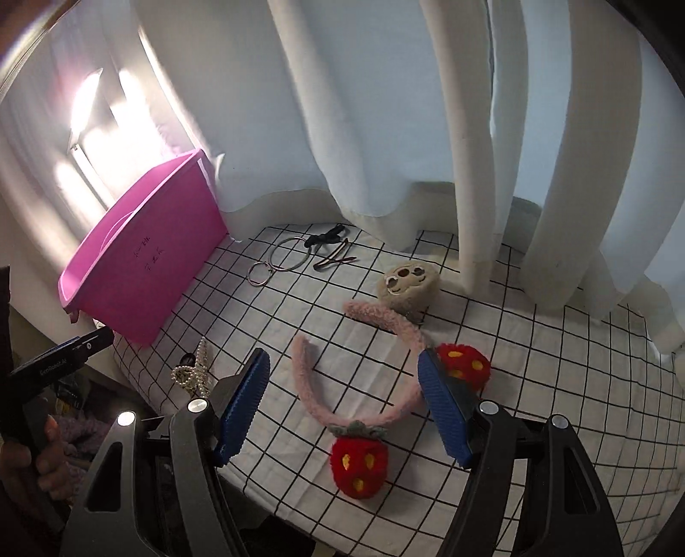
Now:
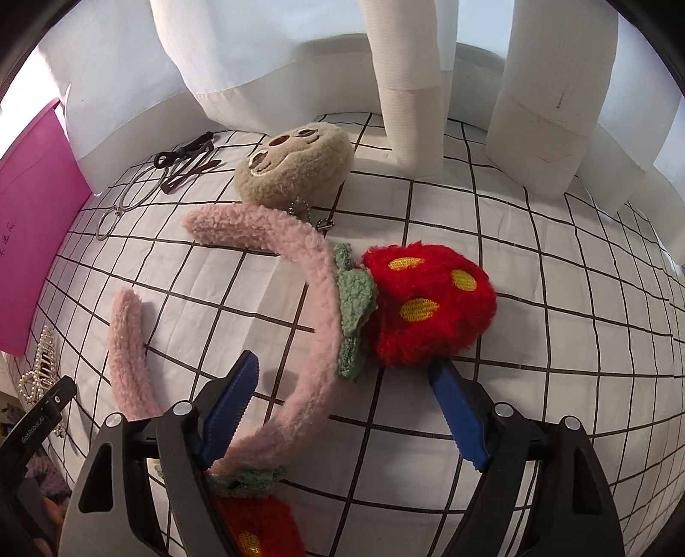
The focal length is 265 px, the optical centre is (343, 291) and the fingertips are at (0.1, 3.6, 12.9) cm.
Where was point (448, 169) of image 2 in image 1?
[491, 291]
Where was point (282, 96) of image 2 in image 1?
[399, 221]
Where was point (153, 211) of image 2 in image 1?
[306, 281]
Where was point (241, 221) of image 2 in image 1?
[382, 316]
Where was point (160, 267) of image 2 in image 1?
[319, 324]
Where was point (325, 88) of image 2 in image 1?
[425, 214]
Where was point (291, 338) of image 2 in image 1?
[398, 376]
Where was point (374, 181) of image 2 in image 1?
[448, 298]
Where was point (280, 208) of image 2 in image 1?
[402, 313]
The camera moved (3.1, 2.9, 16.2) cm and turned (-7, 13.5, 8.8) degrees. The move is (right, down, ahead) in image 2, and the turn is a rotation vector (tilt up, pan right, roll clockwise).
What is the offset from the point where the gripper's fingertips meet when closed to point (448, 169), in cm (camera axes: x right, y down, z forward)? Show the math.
Match in image 1: (491, 291)
Lens distortion: too large to triangulate
Estimated depth: about 17.4 cm
Right of the camera: about 8.0 cm
Down from the camera: about -9.2 cm
From the fingertips = (right, down, depth) - fingertips = (8.0, -9.2, 17.4) - (0.1, 3.6, 12.9) = (7.9, -12.8, 4.5) cm
Is that point where the fingertips would close? no
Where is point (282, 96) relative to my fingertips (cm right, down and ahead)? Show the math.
Match in image 1: (399, 221)
Lens distortion: too large to triangulate
Estimated depth: about 17.8 cm
Right of the camera: about -5.3 cm
Down from the camera: about -16.8 cm
From the fingertips = (right, down, depth) - fingertips = (-5.3, -16.8, 17.8) - (0.1, 3.6, 12.9) = (-5.4, -20.4, 4.9) cm
Is that point where the fingertips would close? no
